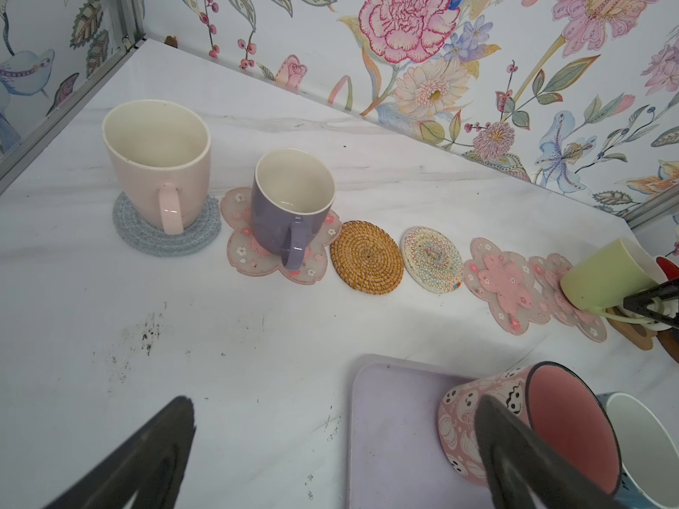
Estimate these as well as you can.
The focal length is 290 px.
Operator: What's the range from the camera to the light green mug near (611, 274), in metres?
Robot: 0.430 m
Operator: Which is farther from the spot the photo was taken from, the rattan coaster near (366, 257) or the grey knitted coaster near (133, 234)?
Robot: the rattan coaster
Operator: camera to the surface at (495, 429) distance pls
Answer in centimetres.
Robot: 8.6 cm
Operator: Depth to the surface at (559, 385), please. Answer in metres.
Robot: 0.257 m
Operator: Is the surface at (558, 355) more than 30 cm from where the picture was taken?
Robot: yes
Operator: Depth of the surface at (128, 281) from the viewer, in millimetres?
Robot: 280 mm
